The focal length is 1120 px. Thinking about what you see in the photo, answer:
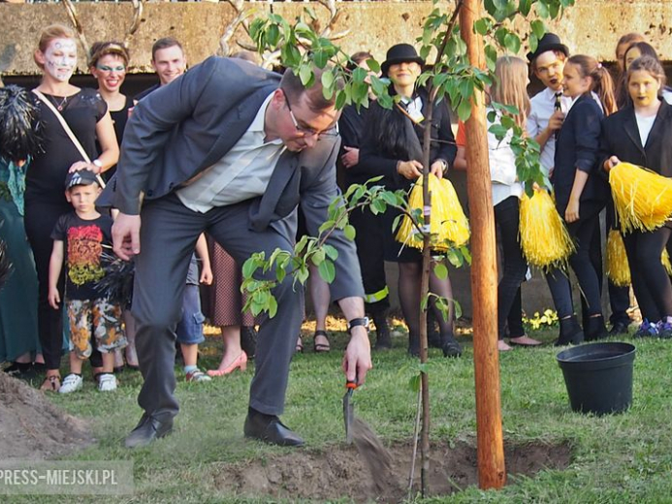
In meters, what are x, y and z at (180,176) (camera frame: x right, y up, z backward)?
(-0.70, 0.34, -5.04)

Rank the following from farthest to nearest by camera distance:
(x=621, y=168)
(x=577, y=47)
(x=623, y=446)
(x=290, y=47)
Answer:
(x=577, y=47)
(x=621, y=168)
(x=623, y=446)
(x=290, y=47)

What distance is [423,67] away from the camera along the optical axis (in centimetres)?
841

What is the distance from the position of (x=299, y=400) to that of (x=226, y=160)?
67.4 inches

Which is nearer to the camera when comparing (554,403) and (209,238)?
(554,403)

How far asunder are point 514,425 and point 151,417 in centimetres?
173

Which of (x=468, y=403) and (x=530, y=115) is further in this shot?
(x=530, y=115)

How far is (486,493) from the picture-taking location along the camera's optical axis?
4.38m

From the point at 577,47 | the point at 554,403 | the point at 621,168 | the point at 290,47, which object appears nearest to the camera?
the point at 290,47

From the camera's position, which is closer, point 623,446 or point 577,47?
point 623,446

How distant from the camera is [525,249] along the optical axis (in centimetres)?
766

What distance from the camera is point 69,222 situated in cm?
701

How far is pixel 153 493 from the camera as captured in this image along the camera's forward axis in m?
4.56

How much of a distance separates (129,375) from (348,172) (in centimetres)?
222

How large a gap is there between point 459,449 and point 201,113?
193 centimetres

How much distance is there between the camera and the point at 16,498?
15.0 feet

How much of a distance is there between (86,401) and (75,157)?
1614 mm

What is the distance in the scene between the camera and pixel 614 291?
26.9 feet

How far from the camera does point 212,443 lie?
17.2 ft

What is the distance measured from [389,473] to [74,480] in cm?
139

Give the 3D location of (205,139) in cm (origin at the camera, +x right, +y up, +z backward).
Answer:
(-58, 50, -496)

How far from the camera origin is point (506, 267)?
25.5ft

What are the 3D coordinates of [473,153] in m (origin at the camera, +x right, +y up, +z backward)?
(0.54, 0.38, -4.36)
